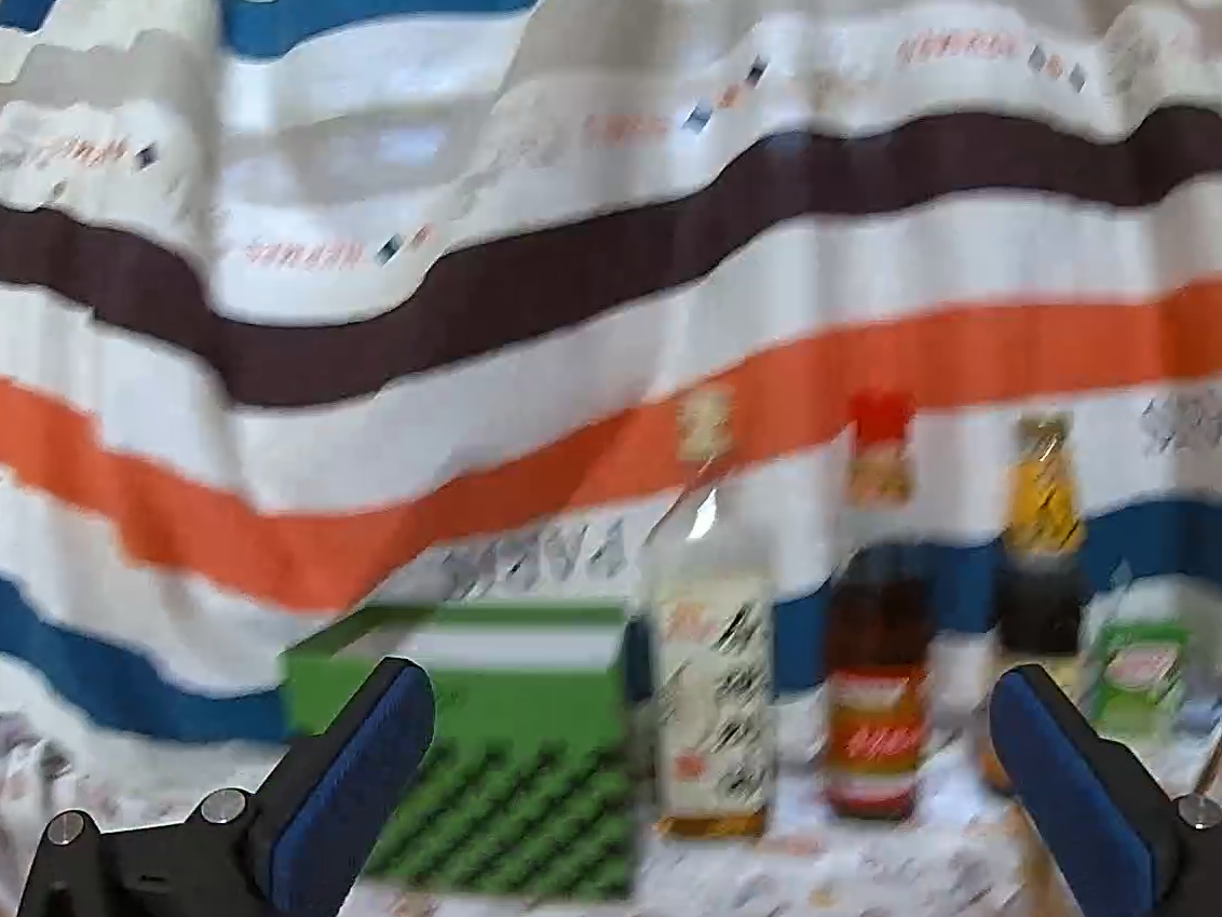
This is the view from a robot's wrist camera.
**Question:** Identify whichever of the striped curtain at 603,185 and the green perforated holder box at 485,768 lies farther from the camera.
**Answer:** striped curtain

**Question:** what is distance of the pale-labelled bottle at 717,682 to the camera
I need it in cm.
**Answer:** 34.0

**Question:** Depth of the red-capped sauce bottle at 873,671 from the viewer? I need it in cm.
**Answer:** 35.1

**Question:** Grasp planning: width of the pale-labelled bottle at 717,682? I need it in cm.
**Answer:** 6.6

